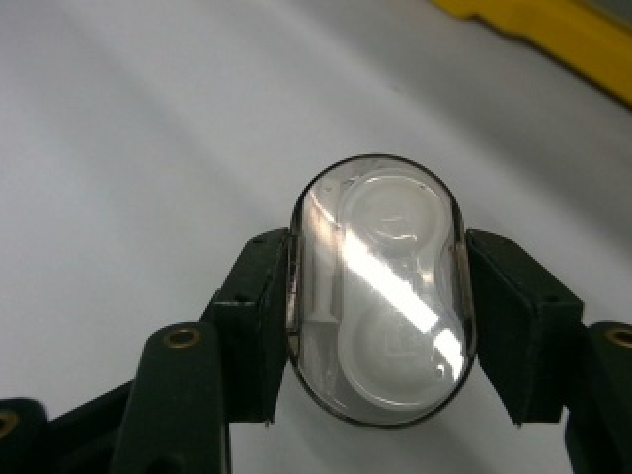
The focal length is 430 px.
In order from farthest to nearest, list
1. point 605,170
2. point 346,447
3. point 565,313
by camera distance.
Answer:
point 605,170, point 346,447, point 565,313

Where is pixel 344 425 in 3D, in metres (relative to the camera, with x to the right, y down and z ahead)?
(0.008, 0.053, 0.121)

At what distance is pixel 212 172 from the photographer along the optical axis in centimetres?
16.1

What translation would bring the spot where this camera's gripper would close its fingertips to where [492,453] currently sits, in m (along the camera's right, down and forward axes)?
(0.033, 0.053, 0.003)

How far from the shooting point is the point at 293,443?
12.0 cm

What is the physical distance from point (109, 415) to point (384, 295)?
48 mm

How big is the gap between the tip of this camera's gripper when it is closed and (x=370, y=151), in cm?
6.3

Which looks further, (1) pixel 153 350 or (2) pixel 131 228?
(2) pixel 131 228

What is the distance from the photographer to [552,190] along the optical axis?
0.490 ft

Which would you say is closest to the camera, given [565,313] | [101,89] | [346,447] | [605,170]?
[565,313]

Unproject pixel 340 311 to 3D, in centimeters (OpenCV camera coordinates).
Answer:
(0.5, 1.3, 7.8)

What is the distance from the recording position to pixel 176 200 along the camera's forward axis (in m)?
0.157

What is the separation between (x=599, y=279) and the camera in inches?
5.28

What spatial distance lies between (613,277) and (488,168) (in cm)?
5.5

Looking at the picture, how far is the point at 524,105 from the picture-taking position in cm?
16.7

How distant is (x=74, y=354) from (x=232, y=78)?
0.391 ft

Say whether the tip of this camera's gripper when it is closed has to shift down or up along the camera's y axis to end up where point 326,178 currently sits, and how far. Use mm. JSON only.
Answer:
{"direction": "up", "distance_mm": 18}

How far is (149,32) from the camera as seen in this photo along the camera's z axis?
197 mm

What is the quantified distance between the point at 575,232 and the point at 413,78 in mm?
88

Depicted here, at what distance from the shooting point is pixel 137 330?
13.6cm

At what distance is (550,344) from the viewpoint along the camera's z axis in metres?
0.065

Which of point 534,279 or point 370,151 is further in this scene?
point 370,151

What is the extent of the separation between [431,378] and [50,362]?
4.61 inches

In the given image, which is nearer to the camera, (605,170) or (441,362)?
(441,362)

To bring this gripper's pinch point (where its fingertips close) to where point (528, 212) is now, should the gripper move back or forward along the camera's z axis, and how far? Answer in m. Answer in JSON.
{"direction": "forward", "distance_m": 0.035}

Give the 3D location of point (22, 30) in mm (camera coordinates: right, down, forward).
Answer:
(-133, -94, 201)

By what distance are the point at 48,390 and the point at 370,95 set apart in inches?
5.90
